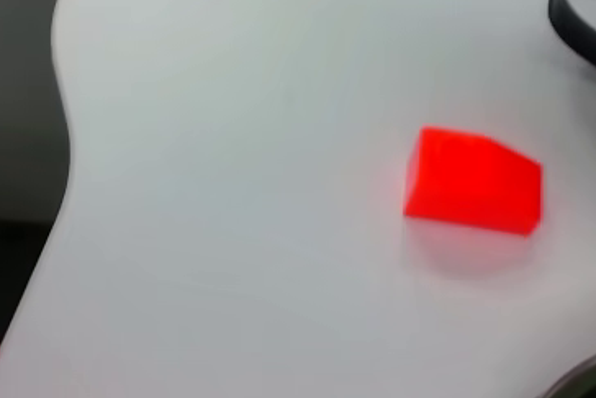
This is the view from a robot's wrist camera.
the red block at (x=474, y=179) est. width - 3.2cm
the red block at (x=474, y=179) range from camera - 23.1cm
